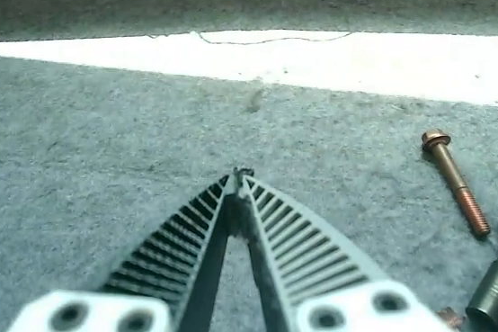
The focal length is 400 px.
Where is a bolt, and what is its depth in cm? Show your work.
Position in the image: (436, 140)
Edge pixels: (428, 130), (489, 231)
Apparent span = √((489 - 428)² + (231 - 130)²) = 118 px
Physical span ≈ 7.4 cm
Depth = focal length · physical span / apparent span = 400 · 7.4 / 118 = 25.1 cm
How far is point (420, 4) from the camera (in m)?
0.408
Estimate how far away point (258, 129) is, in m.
0.314
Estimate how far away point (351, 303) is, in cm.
7.6
